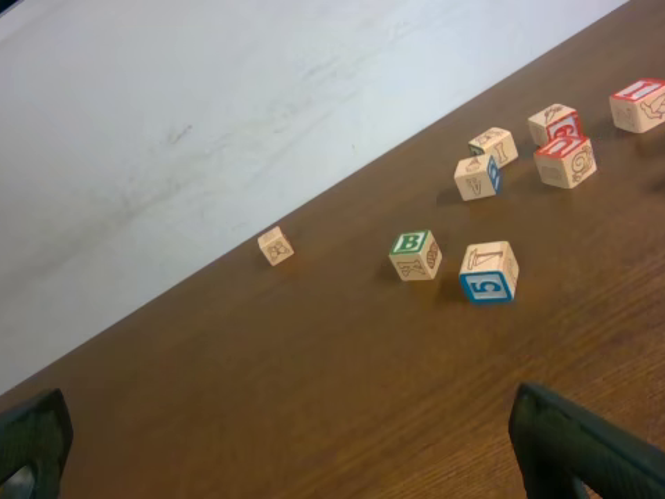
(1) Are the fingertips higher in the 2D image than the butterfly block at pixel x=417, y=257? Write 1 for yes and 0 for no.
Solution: 0
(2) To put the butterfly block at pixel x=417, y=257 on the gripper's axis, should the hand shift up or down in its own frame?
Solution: down
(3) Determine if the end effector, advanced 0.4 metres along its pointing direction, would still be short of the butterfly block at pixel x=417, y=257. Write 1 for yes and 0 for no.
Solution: 0
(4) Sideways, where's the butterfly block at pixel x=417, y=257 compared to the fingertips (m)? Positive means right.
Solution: 0.101
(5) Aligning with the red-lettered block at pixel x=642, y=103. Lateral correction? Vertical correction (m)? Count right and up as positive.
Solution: (0.285, 0.020)
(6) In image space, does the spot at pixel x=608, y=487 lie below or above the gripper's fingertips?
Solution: below
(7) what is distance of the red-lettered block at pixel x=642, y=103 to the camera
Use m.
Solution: 0.364
